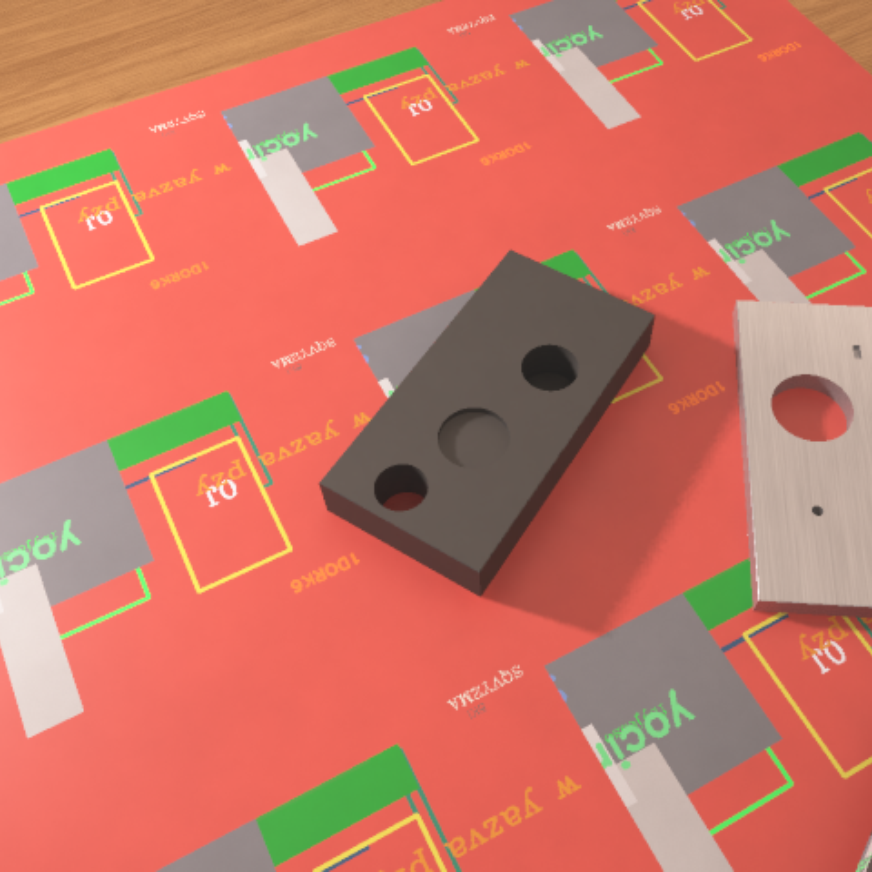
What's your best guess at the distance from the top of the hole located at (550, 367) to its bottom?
2.6 centimeters.
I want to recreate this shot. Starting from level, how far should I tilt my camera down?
57 degrees.
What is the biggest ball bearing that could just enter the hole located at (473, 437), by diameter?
3.8 centimeters.
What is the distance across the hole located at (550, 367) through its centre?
3.2 centimeters.
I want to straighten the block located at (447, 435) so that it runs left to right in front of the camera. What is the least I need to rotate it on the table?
57 degrees.
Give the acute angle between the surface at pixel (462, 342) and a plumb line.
90 degrees.
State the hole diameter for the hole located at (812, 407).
4.6 centimeters.
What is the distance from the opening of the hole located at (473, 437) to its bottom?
0.4 centimeters.
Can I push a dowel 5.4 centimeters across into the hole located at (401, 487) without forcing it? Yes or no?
No.
